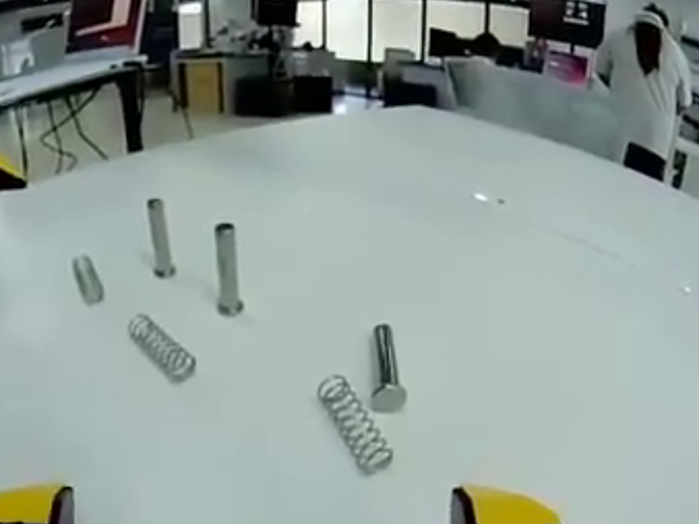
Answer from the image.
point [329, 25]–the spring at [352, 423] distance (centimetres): 597.3
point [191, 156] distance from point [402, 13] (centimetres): 512.2
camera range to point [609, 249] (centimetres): 44.4
